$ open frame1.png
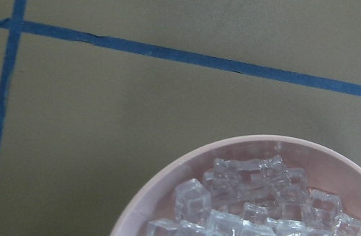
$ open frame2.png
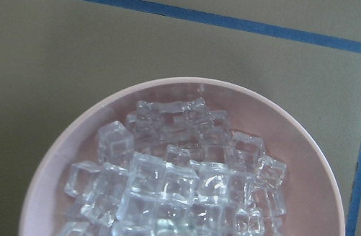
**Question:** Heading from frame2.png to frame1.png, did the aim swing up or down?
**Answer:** up

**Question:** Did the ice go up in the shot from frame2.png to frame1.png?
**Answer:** no

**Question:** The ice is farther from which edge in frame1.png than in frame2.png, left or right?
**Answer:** left

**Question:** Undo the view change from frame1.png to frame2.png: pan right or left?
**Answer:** left

